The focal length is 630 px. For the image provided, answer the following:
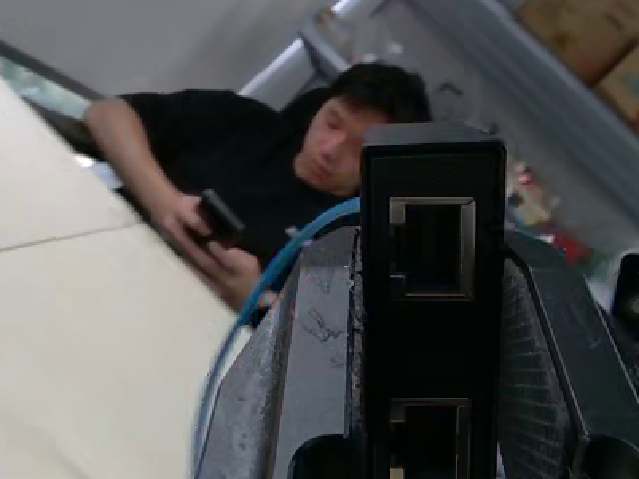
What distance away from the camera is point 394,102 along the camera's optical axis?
3.412 ft

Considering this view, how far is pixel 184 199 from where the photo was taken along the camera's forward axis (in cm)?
93.8

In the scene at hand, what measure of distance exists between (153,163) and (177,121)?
0.134 metres

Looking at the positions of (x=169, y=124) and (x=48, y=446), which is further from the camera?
(x=169, y=124)

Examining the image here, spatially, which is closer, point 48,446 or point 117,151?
point 48,446

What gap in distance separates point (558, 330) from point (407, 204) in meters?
0.027

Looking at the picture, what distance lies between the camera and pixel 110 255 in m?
0.546

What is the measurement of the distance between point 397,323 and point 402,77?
101.1 centimetres

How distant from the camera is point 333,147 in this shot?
1.077 m

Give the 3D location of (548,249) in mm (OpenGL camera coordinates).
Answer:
(31, -1, -84)

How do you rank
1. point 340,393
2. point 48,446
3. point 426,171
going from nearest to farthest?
point 340,393, point 426,171, point 48,446

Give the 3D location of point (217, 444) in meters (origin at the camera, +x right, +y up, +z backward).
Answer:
(-0.010, -0.020, -0.063)

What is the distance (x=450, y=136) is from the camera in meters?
0.088

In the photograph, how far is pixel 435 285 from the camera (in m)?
0.088

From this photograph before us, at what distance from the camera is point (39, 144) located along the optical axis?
1.935ft

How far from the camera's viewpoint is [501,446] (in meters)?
0.087

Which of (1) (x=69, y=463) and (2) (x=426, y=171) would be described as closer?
(2) (x=426, y=171)

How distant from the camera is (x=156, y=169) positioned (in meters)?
0.999

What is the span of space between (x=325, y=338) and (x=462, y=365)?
1.13 inches

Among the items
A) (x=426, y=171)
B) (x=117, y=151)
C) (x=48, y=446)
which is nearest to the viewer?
(x=426, y=171)

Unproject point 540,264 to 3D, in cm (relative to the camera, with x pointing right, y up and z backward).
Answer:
(2.9, -0.3, -8.0)
